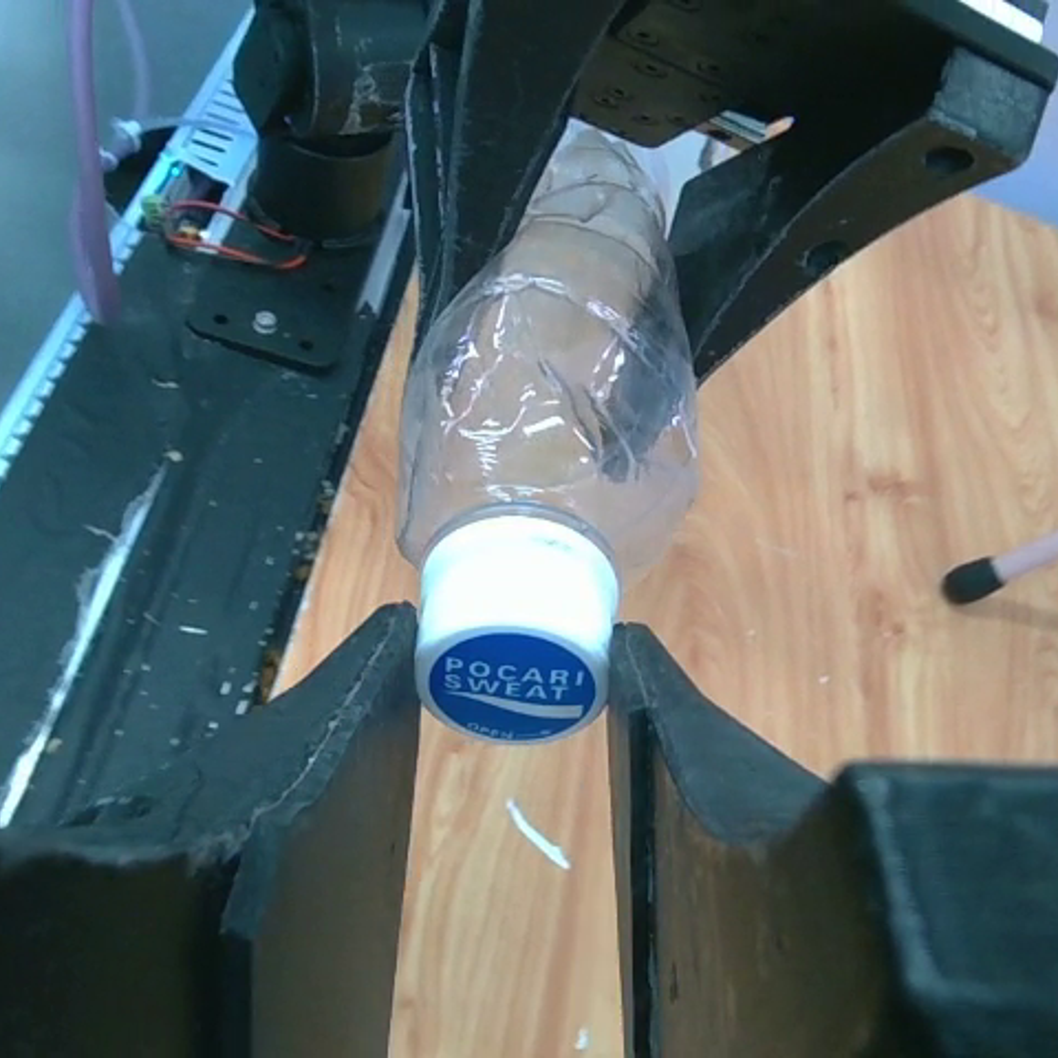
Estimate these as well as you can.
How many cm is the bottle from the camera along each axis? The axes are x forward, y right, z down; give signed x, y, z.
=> [15.8, -0.1, -1.8]
